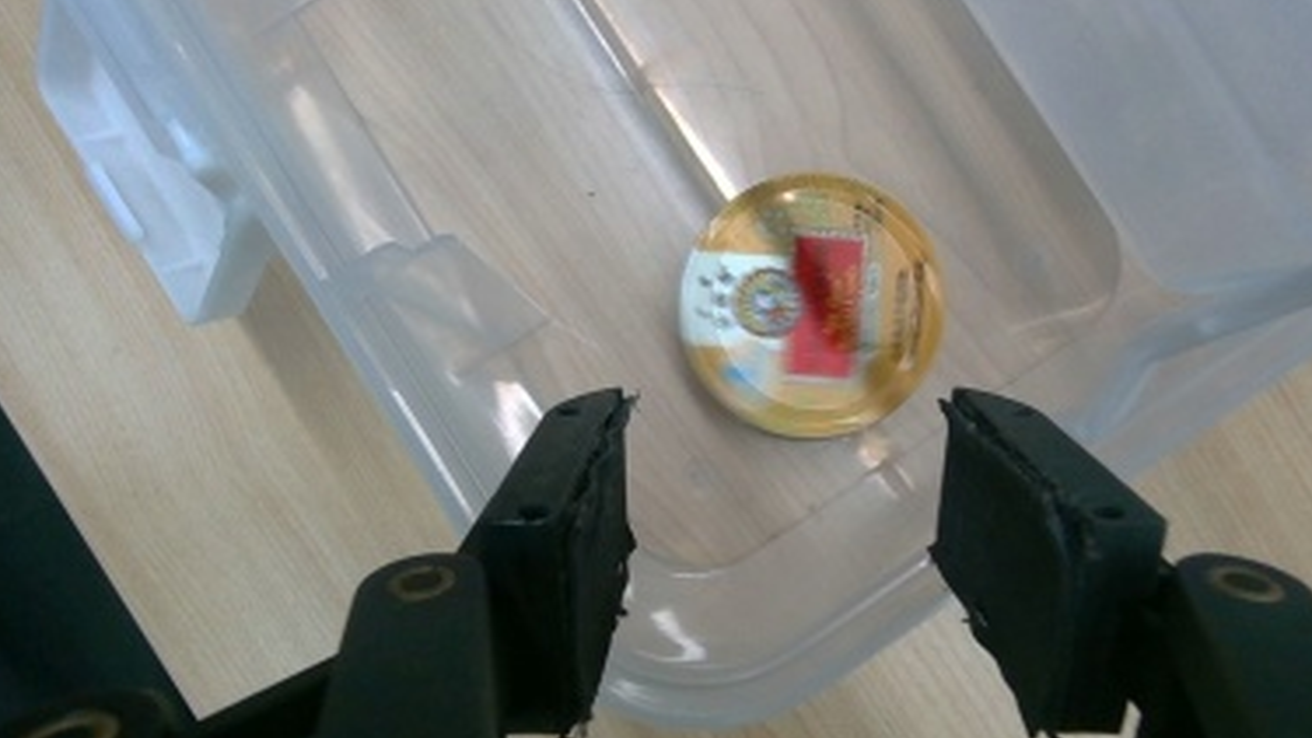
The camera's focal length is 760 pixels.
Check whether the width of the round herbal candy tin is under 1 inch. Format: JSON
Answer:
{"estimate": false}
